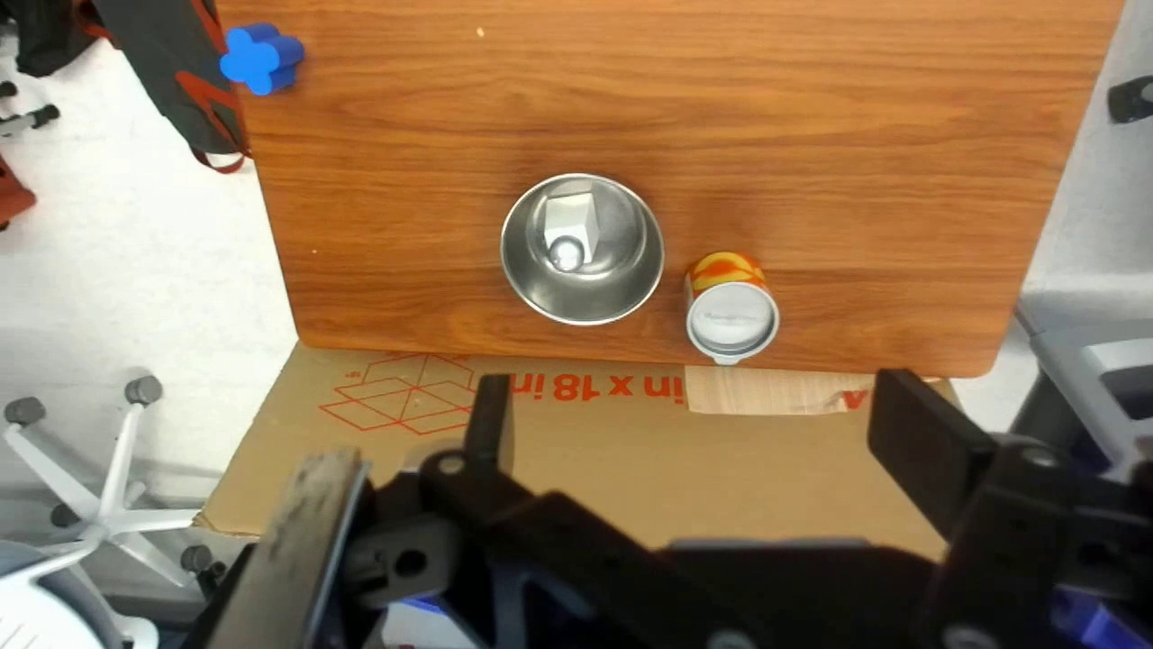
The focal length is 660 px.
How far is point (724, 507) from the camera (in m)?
0.498
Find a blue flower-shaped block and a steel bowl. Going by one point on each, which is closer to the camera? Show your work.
Blue flower-shaped block: at (259, 58), depth ≈ 43.5 cm
Steel bowl: at (582, 302), depth ≈ 52.4 cm
Compare the depths: 43.5 < 52.4
Closer to the camera: blue flower-shaped block
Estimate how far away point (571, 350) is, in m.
0.581
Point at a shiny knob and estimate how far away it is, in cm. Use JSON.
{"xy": [566, 254], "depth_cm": 44.7}
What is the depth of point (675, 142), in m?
0.479
